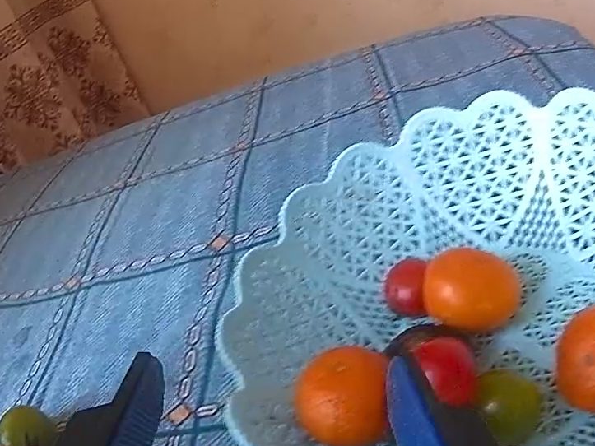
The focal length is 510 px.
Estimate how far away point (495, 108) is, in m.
0.235
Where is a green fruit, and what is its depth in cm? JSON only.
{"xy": [22, 431], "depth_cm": 23.5}
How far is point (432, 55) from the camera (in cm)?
43.1
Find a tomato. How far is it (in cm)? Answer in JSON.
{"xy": [448, 364], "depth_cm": 15.5}
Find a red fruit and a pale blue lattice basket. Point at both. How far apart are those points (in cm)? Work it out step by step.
Red fruit: pixel (402, 286), depth ≈ 22.0 cm
Pale blue lattice basket: pixel (589, 193), depth ≈ 20.6 cm
Offset across the image ≈ 10.2 cm
Depth offset = 22.0 - 20.6 = 1.4 cm
Total distance = √(offset across the image² + depth offset²) = √(10.2² + 1.4²) = 10.3 cm
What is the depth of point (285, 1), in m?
1.074
